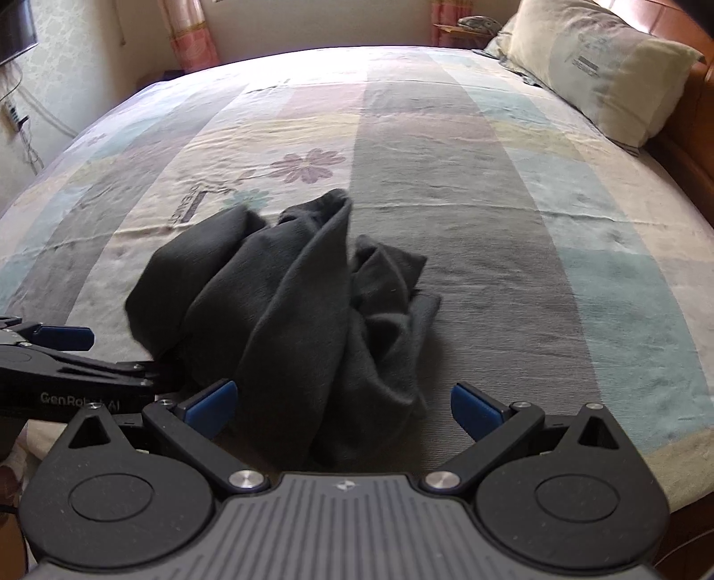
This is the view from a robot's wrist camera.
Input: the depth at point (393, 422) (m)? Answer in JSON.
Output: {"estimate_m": 0.182}
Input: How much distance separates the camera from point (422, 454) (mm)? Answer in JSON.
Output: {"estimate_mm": 209}
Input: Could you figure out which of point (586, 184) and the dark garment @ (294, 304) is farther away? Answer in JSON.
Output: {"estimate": "point (586, 184)"}
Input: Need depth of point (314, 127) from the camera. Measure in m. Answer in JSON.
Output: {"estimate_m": 0.521}
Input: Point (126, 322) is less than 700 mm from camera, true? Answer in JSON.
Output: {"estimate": true}
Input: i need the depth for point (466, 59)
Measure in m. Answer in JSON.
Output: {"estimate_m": 0.926}
